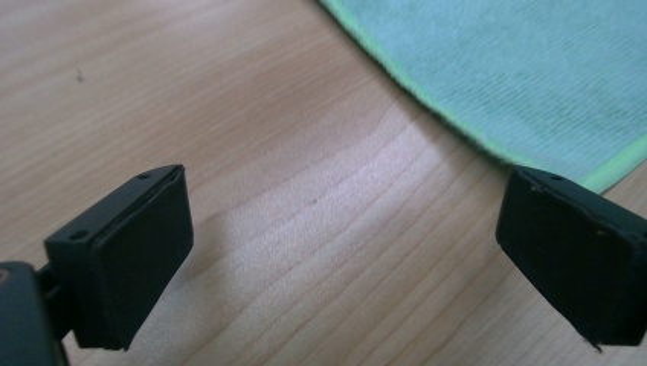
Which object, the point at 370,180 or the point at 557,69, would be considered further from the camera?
the point at 557,69

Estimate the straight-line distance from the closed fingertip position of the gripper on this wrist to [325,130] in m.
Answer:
0.023

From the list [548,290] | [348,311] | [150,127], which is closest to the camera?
[548,290]

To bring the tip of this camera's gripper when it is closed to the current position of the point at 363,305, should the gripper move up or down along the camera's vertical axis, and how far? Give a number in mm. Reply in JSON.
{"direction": "down", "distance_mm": 42}

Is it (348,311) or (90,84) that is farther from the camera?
(90,84)

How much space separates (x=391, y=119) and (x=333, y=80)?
29 mm

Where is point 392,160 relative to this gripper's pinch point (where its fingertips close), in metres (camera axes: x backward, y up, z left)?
(-0.014, 0.004, -0.021)

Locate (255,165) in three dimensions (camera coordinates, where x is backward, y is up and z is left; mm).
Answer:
(-118, 6, 24)

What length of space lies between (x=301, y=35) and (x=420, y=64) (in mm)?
52

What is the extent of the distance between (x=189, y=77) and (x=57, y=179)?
0.059 m

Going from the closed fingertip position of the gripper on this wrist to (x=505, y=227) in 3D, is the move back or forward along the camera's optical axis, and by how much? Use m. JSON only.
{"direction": "back", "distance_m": 0.020}

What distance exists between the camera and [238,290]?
10.2 centimetres

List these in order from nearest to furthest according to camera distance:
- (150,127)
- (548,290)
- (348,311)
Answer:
(548,290) → (348,311) → (150,127)

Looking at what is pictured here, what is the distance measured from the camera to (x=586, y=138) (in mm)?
129

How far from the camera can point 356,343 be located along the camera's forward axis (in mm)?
97

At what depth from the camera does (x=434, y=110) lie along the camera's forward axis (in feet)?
0.427

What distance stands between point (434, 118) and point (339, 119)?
3.7cm

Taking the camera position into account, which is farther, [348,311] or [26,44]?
[26,44]

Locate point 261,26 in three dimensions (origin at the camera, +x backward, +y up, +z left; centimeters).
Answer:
(-14.4, 6.8, 2.7)

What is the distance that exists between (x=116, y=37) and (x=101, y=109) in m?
0.036

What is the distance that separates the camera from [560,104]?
0.135 metres

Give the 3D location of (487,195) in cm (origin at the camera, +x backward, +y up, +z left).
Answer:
(-11.8, -0.5, -5.8)

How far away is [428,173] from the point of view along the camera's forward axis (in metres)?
0.120

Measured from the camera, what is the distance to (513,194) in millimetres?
84

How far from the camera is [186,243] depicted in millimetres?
86

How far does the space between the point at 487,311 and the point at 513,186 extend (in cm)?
4.3

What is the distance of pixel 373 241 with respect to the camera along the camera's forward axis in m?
0.109
